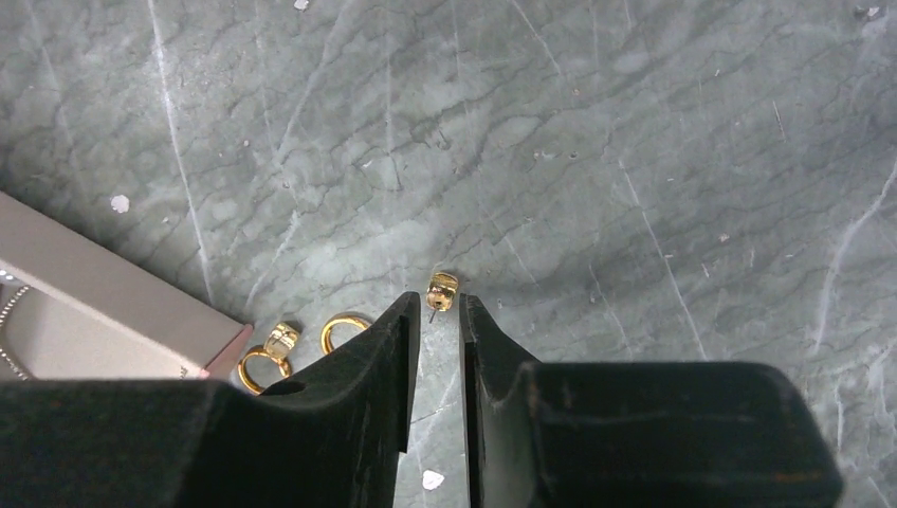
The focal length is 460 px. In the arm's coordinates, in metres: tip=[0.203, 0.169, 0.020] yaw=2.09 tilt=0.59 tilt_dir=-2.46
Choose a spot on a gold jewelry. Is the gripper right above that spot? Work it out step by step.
Gold jewelry: at (350, 320)
Where the gripper would land: (444, 296)
Offset right in the picture ≈ -0.035 m
Offset up in the picture ≈ -0.011 m
Picture right, in the arm's axes = (cos(yaw), sin(yaw)) = (cos(2.09), sin(2.09)) = (-0.496, 0.868)
Picture up, in the arm's axes = (-sin(yaw), cos(yaw)) = (-0.868, -0.496)
Move = offset right × picture right + offset up × picture up = -0.035 × (-0.496, 0.868) + (-0.011) × (-0.868, -0.496) = (0.027, -0.025) m
Goal = tip + move = (0.203, 0.169) + (0.027, -0.025) = (0.230, 0.144) m
Length of the move = √(0.027² + (-0.025)²) = 0.037 m
Lined up (within 0.02 m)? 0.037 ≥ 0.02, so no
